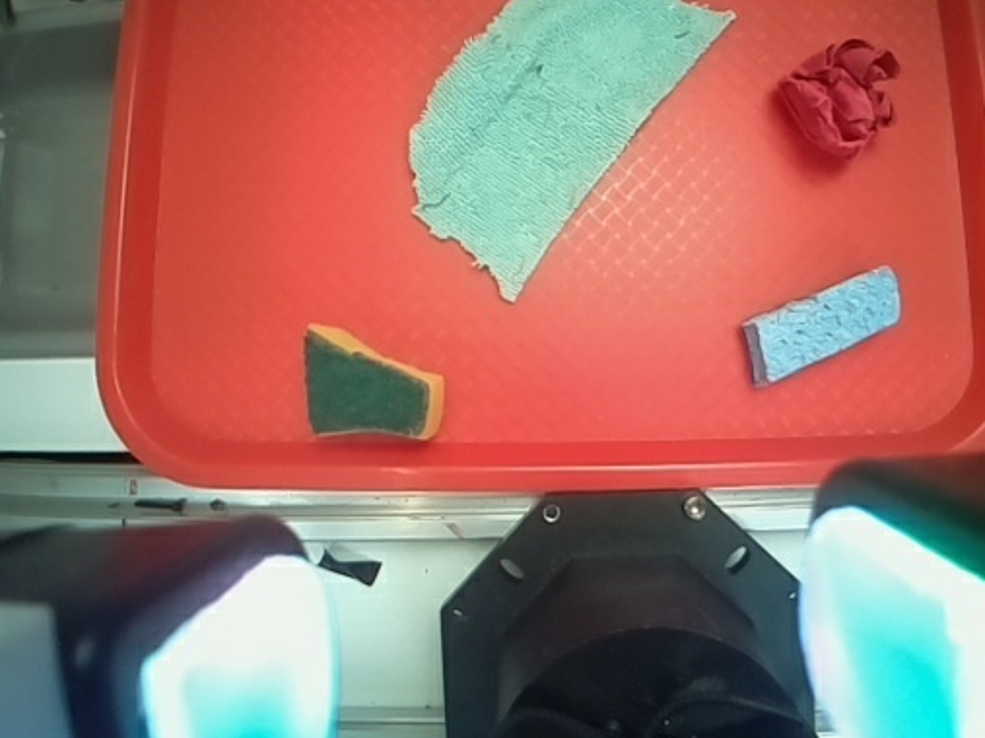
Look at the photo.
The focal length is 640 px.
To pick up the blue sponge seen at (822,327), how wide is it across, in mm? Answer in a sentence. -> The blue sponge seen at (822,327) is roughly 29 mm across.
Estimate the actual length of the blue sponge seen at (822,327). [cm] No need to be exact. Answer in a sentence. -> The true length of the blue sponge seen at (822,327), not its pixel size, is 8 cm.
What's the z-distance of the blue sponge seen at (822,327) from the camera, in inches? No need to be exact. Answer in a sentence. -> Relative to the camera, the blue sponge seen at (822,327) sits at a depth of 11 in.
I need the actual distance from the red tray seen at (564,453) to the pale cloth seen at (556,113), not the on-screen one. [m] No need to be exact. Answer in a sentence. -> The 3D distance between the red tray seen at (564,453) and the pale cloth seen at (556,113) comes to 0.16 m.
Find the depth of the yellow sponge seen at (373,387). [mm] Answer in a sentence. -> Relative to the camera, the yellow sponge seen at (373,387) sits at a depth of 265 mm.
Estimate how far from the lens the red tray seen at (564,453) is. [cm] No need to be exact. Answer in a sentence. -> The red tray seen at (564,453) sits 28 cm from the camera.
